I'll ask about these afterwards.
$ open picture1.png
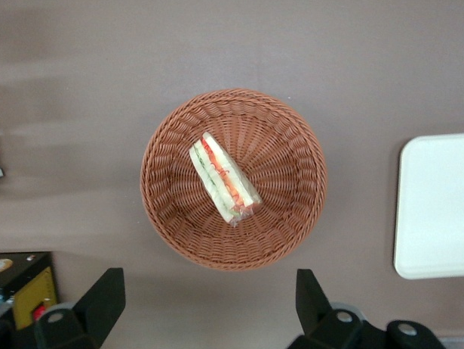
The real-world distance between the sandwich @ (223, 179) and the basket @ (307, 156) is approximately 5.7 inches.
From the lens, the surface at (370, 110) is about 19.3 inches away.
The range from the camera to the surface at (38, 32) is 18.4 inches.
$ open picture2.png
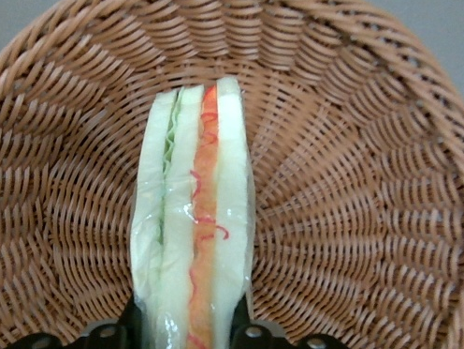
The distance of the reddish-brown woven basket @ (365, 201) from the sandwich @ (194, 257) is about 5.1 inches.
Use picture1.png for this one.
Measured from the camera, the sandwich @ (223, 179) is 16.5 inches away.
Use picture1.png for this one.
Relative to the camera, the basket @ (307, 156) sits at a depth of 18.2 inches.
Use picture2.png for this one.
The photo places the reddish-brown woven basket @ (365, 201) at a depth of 8.9 inches.
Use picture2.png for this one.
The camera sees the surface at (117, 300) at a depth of 9.3 inches.
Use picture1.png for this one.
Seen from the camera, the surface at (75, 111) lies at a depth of 19.4 inches.
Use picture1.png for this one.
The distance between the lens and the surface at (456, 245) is 21.1 inches.
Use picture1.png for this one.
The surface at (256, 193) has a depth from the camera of 17.4 inches.
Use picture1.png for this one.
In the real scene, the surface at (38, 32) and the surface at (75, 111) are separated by 5.1 inches, point to point.
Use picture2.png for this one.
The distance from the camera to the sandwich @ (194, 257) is 5.7 inches.
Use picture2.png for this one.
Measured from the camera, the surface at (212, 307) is 5.4 inches away.
